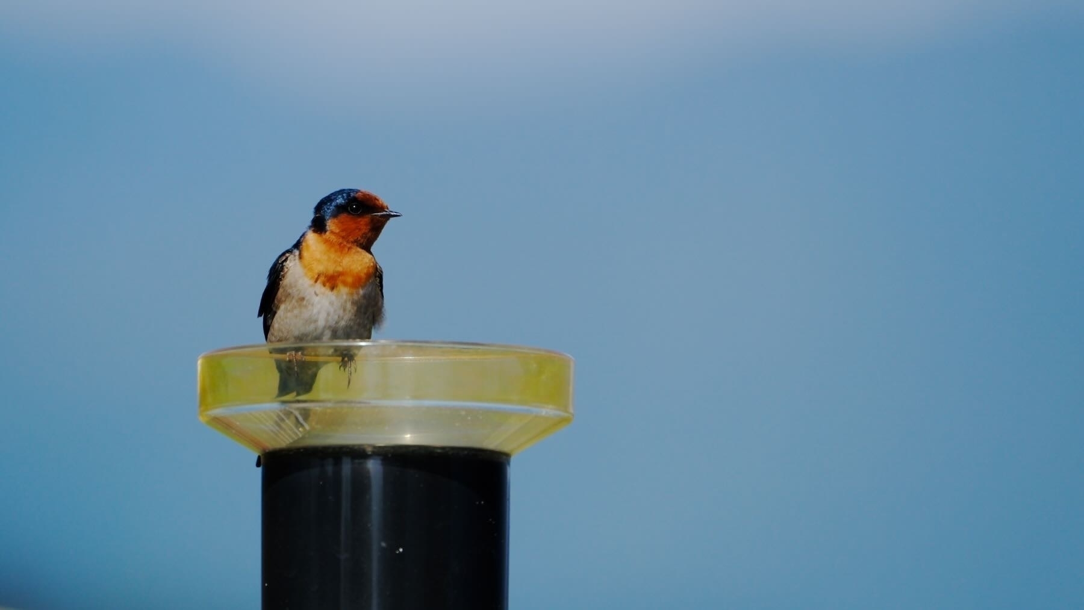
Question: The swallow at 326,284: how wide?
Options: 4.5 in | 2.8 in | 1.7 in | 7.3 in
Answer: 1.7 in

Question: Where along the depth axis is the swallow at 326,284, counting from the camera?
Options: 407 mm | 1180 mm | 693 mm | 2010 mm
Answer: 693 mm

